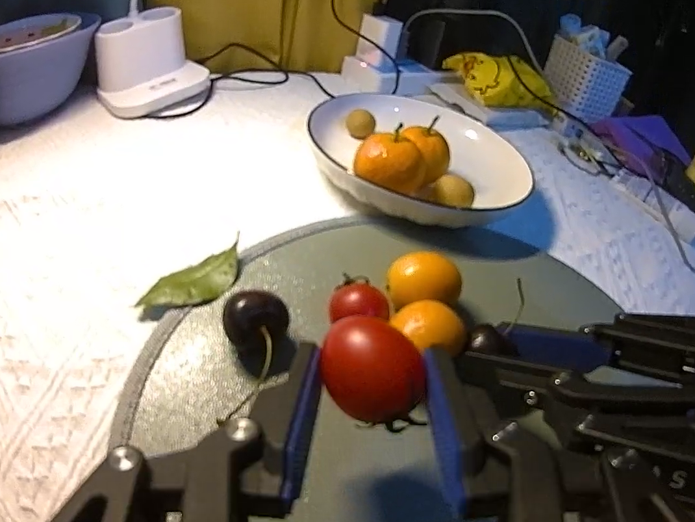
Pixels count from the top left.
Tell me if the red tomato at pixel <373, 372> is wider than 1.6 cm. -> yes
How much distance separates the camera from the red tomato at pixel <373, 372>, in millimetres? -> 105 mm
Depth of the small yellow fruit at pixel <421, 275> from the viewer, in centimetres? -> 18.3 cm
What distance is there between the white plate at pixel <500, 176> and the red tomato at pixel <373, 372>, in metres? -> 0.245 m
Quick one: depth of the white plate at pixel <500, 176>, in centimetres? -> 30.4 cm
